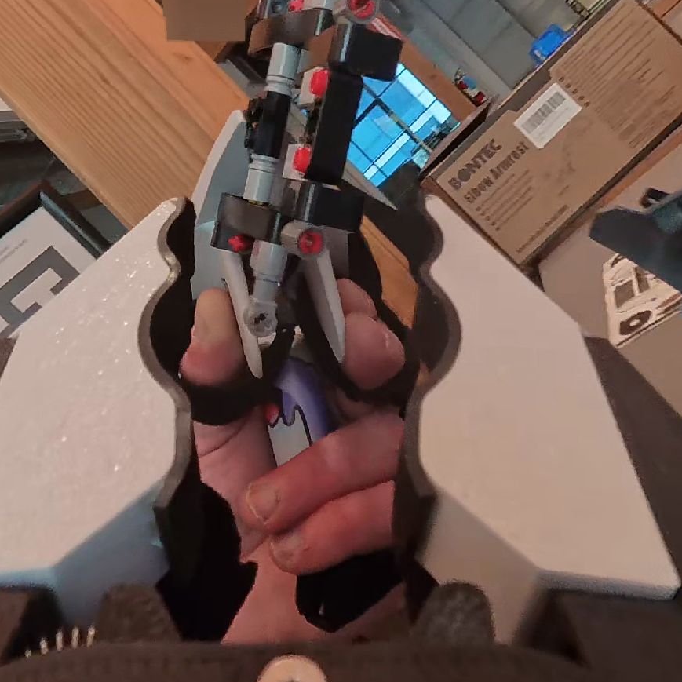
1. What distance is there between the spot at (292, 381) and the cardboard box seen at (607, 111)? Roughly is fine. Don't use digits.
five hundred eighty-nine millimetres
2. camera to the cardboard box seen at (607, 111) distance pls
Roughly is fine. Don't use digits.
six hundred sixty-three millimetres
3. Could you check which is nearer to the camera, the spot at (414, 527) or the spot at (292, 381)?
the spot at (414, 527)
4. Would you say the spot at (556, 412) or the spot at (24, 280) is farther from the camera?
the spot at (24, 280)
